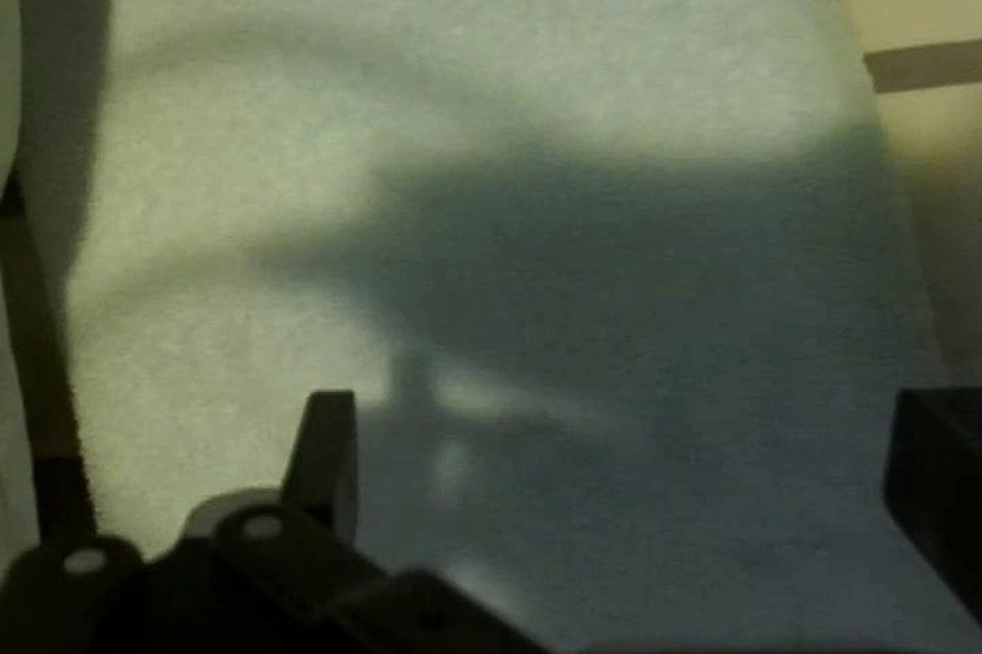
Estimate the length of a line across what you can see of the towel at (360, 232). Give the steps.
Physical span ≈ 20.2 cm
Edge pixels: (56, 232), (909, 232)
Span in pixels = 909 - 56 = 853 px
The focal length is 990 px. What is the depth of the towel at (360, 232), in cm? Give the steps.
Distance from the camera = focal length * physical span / span in pixels = 990 * 20.2 / 853 = 23.4 cm
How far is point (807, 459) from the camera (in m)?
0.220
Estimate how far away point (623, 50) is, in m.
0.219
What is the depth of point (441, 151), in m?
0.230
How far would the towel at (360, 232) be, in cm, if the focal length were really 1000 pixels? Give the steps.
Distance from the camera = focal length * physical span / span in pixels = 1000 * 20.2 / 853 = 23.7 cm
